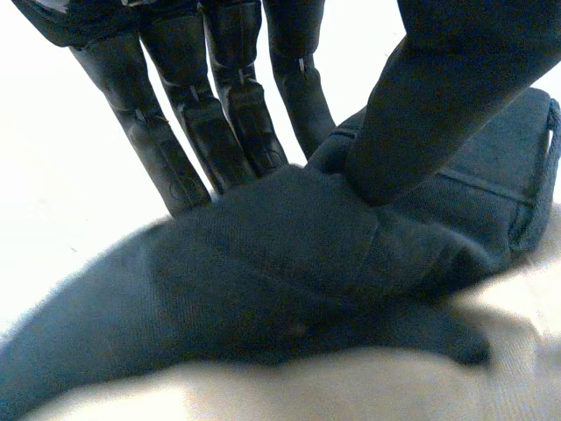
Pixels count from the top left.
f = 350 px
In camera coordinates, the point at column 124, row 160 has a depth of 41.0 cm.
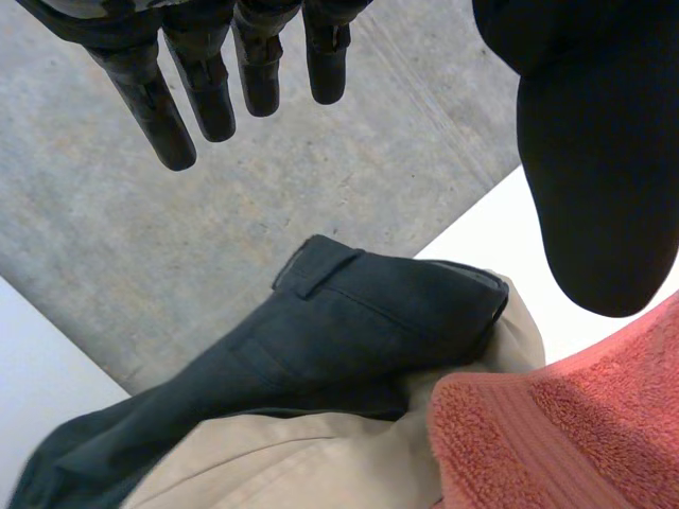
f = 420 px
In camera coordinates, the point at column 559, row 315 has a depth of 26.5 cm.
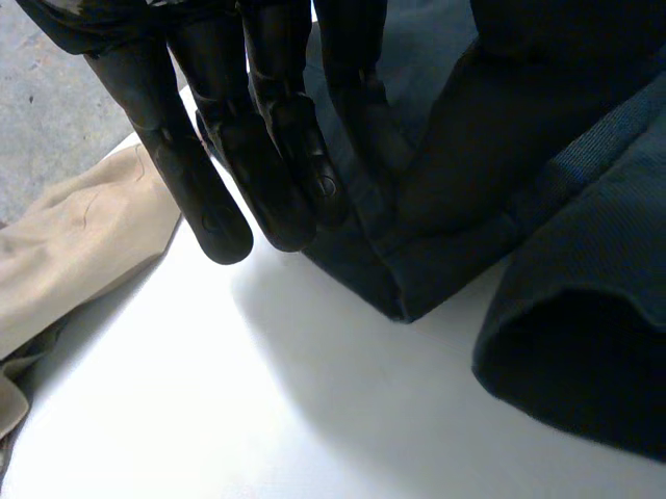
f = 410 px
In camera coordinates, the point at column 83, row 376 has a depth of 18.4 cm.
